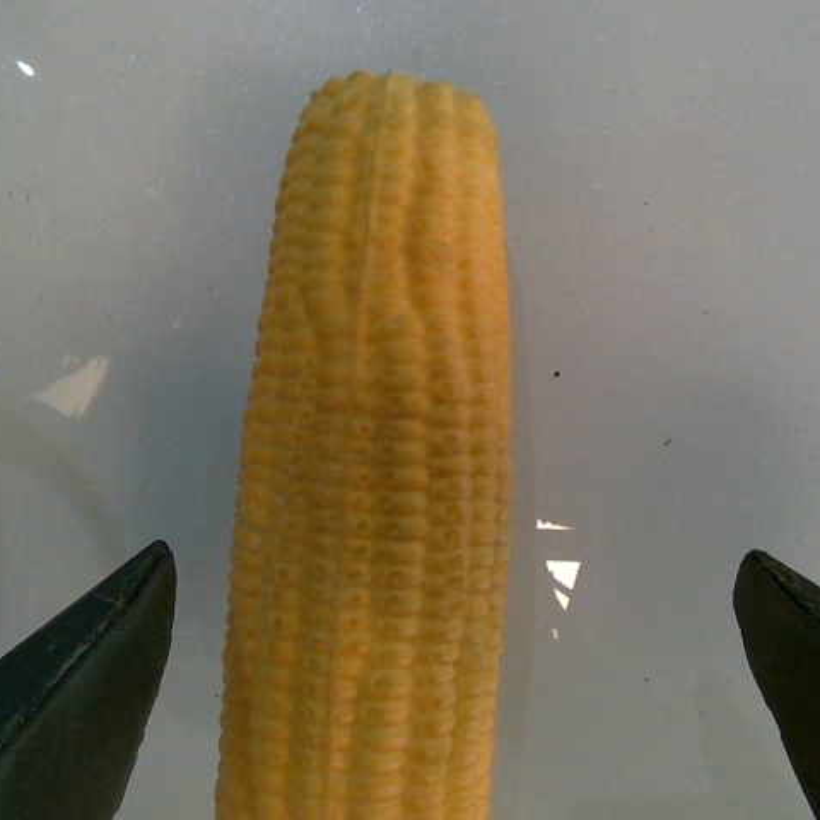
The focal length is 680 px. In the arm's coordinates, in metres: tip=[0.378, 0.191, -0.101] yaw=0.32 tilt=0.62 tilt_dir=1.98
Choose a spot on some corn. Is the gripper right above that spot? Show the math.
Corn: at (383, 429)
Where the gripper would land: (451, 566)
Error right in the image ≈ -0.011 m
Error up in the image ≈ 0.021 m
Image right, in the arm's axes = (cos(yaw), sin(yaw)) = (cos(0.32), sin(0.32)) = (0.949, 0.315)
Image up, in the arm's axes = (-sin(yaw), cos(yaw)) = (-0.315, 0.949)
Move = error right × image right + error up × image up = -0.011 × (0.949, 0.315) + 0.021 × (-0.315, 0.949) = (-0.017, 0.016) m
Target = tip + move = (0.378, 0.191) + (-0.017, 0.016) = (0.361, 0.207) m
Distance to move = √((-0.017)² + 0.016²) = 0.023 m
Lined up (within 0.02 m)? 0.023 ≥ 0.02, so no
